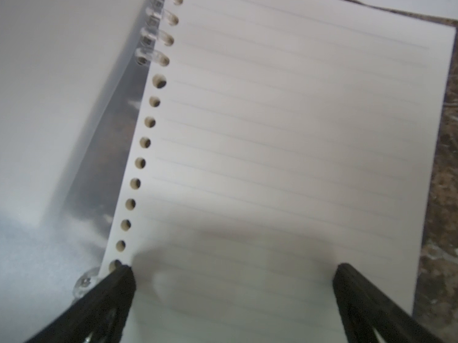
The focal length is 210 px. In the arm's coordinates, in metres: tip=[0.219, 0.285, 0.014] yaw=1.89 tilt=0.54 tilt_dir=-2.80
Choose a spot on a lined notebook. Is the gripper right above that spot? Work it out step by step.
Lined notebook: at (279, 167)
Spot straight below the gripper: (236, 271)
Error right in the image: about 0.021 m
Error up in the image: about 0.047 m
Image right, in the arm's axes = (cos(yaw), sin(yaw)) = (cos(1.89), sin(1.89)) = (-0.314, 0.949)
Image up, in the arm's axes = (-sin(yaw), cos(yaw)) = (-0.949, -0.314)
Move = error right * image right + error up * image up = 0.021 * (-0.314, 0.949) + 0.047 * (-0.949, -0.314) = (-0.051, 0.005) m
New position = tip + move = (0.219, 0.285) + (-0.051, 0.005) = (0.168, 0.290) m
Distance to move = sqrt((-0.051)^2 + 0.005^2) = 0.051 m
Lined up (within 0.02 m)? 0.051 >= 0.02, so no
